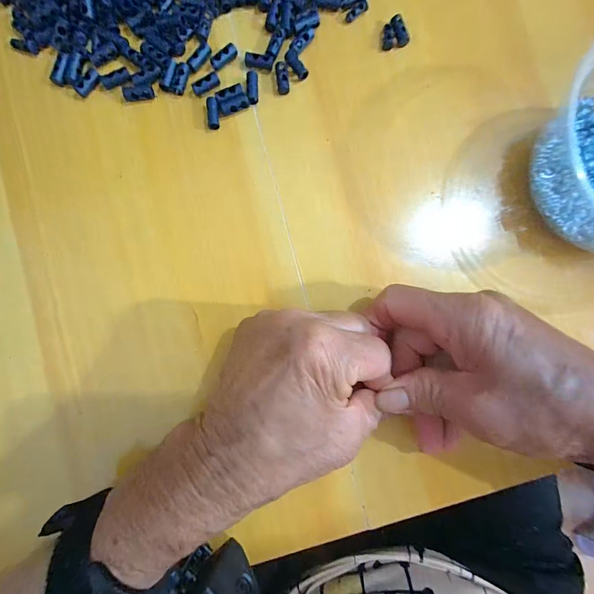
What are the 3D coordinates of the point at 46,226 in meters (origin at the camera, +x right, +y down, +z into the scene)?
(-0.160, -0.045, 0.206)

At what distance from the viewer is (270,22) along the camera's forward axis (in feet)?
0.698

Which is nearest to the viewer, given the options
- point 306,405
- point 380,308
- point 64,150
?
point 306,405

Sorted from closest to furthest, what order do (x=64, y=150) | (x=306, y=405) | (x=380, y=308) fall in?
(x=306, y=405)
(x=380, y=308)
(x=64, y=150)

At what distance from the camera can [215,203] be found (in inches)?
8.15

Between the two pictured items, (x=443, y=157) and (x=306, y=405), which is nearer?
(x=306, y=405)

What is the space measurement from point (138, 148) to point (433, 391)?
230 millimetres

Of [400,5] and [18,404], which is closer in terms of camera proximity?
[18,404]

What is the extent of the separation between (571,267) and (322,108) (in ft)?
0.648

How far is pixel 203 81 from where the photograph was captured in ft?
0.677

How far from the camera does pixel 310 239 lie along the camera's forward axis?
210mm

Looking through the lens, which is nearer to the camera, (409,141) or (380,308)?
(380,308)

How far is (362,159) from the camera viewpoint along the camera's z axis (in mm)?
214

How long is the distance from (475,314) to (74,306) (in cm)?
23.0

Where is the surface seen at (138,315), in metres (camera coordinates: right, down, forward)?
(-0.101, 0.012, 0.204)

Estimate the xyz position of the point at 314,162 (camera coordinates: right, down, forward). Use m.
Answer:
(0.011, -0.089, 0.212)

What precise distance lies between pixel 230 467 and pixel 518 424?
0.123 meters

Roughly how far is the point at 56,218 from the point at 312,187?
0.544 ft

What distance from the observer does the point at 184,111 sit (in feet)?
0.695

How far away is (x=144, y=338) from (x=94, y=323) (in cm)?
3.3

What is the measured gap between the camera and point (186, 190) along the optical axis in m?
0.207

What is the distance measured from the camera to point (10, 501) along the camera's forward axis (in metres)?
0.194

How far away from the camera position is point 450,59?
0.222 m
